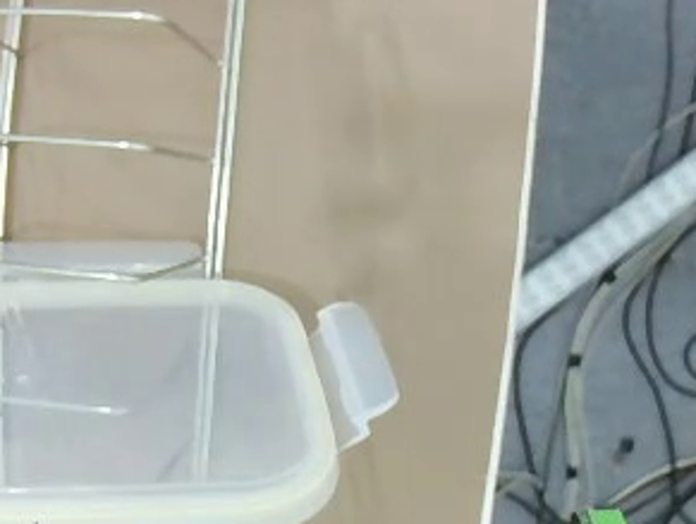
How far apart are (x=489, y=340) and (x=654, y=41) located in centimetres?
104.1

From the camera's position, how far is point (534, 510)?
4.277 ft

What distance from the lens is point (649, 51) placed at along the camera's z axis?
1.237m

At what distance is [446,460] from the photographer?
353 mm

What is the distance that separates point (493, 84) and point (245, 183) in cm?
10.5

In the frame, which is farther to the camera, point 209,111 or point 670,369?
point 670,369

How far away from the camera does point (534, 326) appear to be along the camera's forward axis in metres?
1.281

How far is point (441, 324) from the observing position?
1.141ft

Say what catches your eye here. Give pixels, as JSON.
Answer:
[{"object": "clear lids", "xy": [27, 410]}, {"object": "wire rack", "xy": [3, 125]}]

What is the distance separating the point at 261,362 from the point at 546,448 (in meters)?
1.102

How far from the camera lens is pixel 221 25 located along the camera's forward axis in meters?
0.333

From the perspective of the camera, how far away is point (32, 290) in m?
0.317

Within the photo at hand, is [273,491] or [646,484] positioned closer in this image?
[273,491]

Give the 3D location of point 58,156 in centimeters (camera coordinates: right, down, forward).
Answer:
(-11.5, -4.4, 33.6)

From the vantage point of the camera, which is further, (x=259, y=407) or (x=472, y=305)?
(x=472, y=305)

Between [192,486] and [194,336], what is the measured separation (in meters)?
0.089

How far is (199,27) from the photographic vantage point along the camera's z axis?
0.333m

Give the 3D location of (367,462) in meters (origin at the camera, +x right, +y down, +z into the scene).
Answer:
(0.008, 0.082, 0.352)
